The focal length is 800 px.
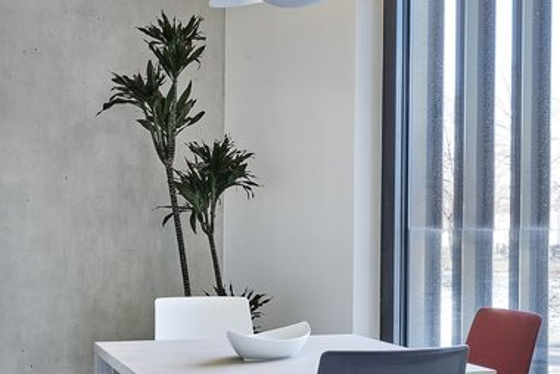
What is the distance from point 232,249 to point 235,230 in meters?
0.11

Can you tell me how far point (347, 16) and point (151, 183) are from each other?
125 cm

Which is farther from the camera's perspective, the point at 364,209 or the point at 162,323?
the point at 364,209

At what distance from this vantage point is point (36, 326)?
356 centimetres

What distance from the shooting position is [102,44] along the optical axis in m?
3.86

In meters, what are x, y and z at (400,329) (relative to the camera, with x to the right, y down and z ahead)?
(0.58, 0.68, 3.81)

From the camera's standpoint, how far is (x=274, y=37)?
4206 millimetres

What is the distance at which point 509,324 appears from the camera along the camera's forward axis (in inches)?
110

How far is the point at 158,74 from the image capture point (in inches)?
143

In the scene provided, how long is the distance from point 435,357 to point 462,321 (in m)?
1.77

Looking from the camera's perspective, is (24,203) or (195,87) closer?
(24,203)

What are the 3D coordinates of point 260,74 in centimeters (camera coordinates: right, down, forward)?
(-10, -59, 425)

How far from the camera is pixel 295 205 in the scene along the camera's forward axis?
406 centimetres

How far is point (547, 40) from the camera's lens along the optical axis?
3.35 meters

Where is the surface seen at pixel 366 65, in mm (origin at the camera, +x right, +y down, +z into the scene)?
(416, -584, 3891)

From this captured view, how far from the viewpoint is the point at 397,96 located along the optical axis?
3.89 metres

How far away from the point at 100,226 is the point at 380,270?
1352 millimetres

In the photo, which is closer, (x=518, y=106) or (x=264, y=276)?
(x=518, y=106)

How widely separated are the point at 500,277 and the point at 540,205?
0.36 meters

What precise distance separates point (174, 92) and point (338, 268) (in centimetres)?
113

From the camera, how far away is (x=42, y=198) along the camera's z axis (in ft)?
11.8
